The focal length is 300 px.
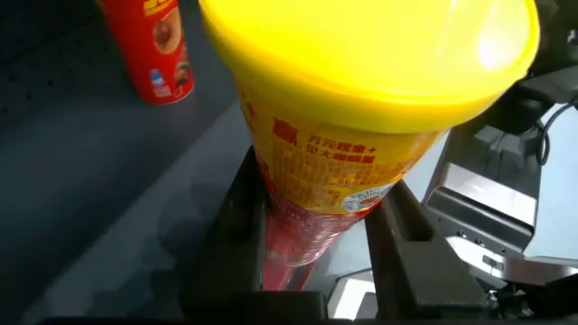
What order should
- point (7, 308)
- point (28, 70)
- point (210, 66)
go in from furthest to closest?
point (210, 66) → point (28, 70) → point (7, 308)

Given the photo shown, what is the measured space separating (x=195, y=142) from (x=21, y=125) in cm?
17.1

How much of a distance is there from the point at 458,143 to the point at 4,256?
1.811 ft

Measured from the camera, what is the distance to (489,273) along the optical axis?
0.345m

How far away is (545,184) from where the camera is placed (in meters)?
0.442

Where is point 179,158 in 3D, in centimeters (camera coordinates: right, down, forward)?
(-10.8, -0.6, 29.0)

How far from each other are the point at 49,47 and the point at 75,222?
0.599 ft

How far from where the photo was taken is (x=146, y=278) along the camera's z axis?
227 millimetres

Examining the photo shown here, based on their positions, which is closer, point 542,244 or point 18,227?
point 18,227

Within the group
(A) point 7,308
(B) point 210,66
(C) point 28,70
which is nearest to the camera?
(A) point 7,308

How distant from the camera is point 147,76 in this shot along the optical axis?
0.958 feet

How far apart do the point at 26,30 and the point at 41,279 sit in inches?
8.79

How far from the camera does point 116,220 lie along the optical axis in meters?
0.249

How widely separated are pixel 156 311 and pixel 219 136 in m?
0.170

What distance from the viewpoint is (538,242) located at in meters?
0.386

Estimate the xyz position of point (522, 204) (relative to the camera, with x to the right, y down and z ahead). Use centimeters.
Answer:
(32.1, 5.5, 39.8)

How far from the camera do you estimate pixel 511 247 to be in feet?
1.248

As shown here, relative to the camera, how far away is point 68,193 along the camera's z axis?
0.256 meters

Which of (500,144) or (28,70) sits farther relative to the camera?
(500,144)

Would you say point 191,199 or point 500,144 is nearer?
point 191,199

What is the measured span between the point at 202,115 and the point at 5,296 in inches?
8.59

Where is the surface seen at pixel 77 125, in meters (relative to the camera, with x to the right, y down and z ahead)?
(-0.214, -0.039, 0.295)

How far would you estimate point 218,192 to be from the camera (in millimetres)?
275
